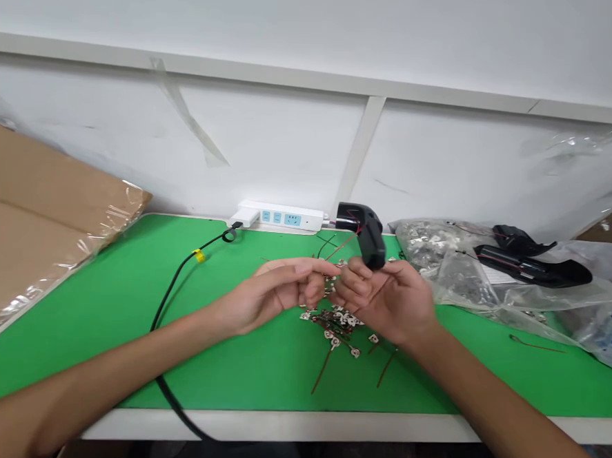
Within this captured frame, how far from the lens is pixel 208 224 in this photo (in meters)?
0.460

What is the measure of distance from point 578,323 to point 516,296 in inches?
4.86

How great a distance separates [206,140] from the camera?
1.215 ft

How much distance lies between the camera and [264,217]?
46.3cm

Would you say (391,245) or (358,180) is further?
(391,245)

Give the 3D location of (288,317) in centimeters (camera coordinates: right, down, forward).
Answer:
(-2.4, 16.6, 30.6)

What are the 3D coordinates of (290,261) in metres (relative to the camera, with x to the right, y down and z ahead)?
(-0.018, 0.050, 0.254)

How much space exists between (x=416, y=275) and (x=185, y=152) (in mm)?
442

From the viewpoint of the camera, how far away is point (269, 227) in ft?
1.583

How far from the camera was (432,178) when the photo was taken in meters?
0.432

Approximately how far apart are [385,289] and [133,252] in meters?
0.404

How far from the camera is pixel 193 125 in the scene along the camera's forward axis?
1.149ft

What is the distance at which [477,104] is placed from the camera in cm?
30.3

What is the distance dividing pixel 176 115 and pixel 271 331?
441mm

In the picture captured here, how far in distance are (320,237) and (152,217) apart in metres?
0.353

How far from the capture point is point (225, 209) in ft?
1.661

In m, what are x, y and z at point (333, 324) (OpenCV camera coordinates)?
(0.040, 0.176, 0.302)

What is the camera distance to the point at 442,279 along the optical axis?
354mm

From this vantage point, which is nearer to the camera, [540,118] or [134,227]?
[540,118]

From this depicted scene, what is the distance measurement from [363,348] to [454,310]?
175 mm
